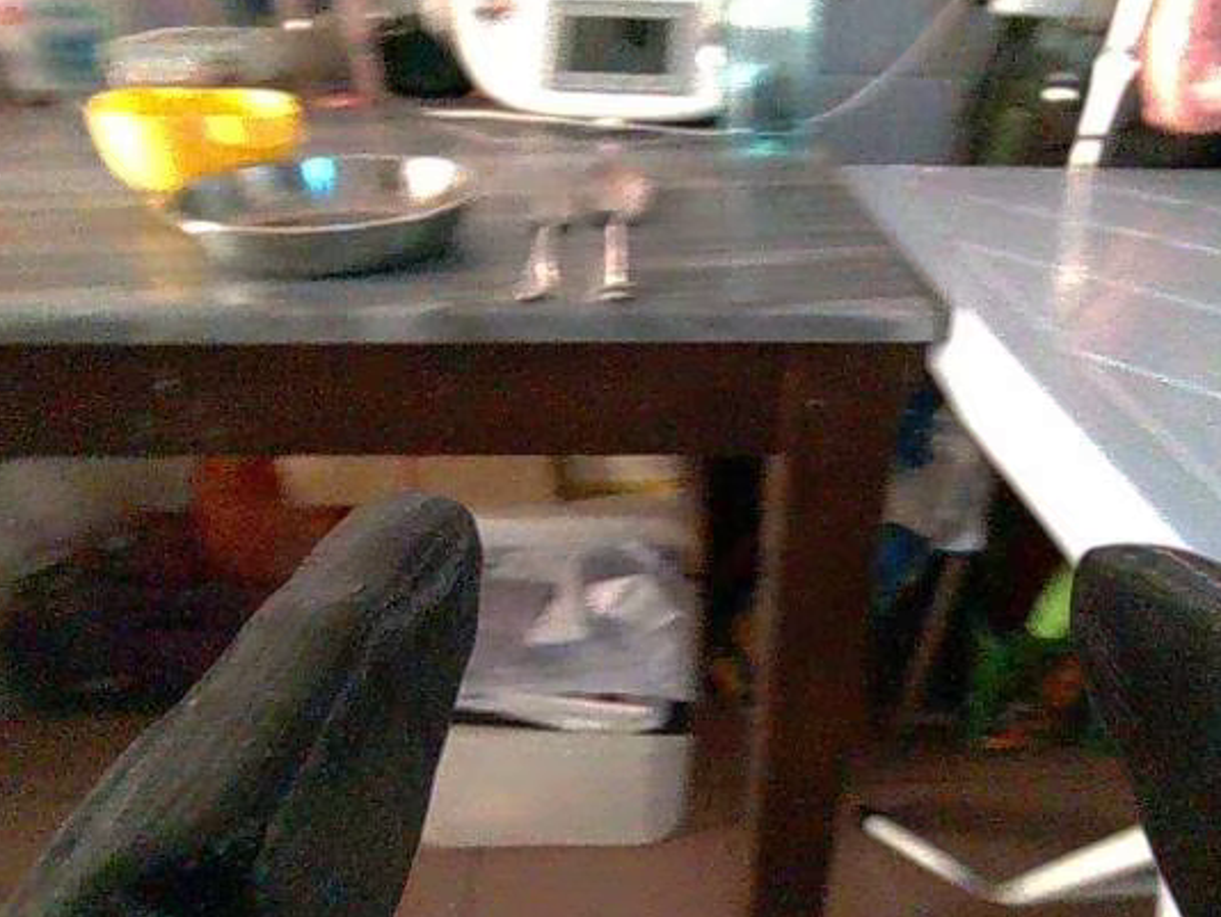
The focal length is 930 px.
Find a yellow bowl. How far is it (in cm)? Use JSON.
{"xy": [161, 136], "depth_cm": 51.3}
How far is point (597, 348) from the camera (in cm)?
45.7
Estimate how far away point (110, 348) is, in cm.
45.3
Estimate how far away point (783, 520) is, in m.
0.528
